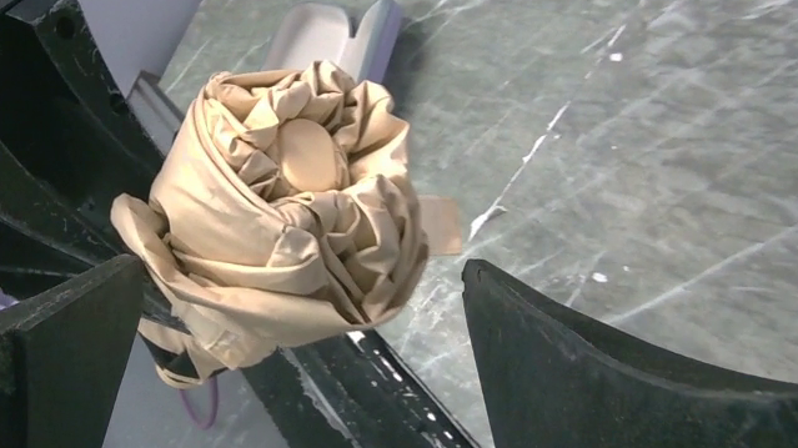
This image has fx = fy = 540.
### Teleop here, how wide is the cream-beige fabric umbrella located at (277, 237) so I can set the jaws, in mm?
Best guess: 79 millimeters.

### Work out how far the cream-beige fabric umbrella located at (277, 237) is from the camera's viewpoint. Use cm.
12.7 centimeters from the camera.

